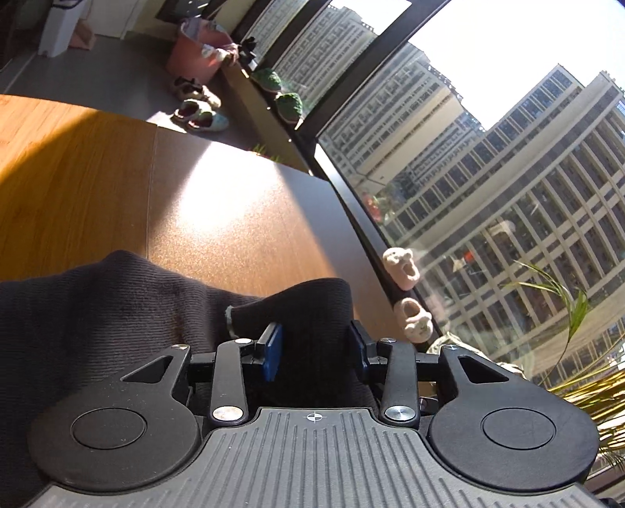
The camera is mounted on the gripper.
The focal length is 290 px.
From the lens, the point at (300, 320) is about 144 millimeters away.
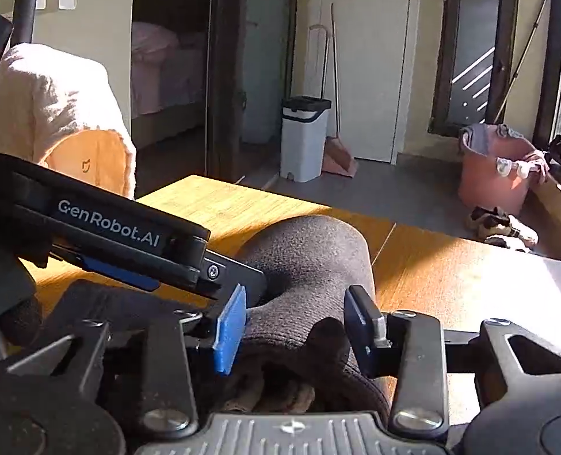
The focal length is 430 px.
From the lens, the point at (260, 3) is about 2159 millimeters away.
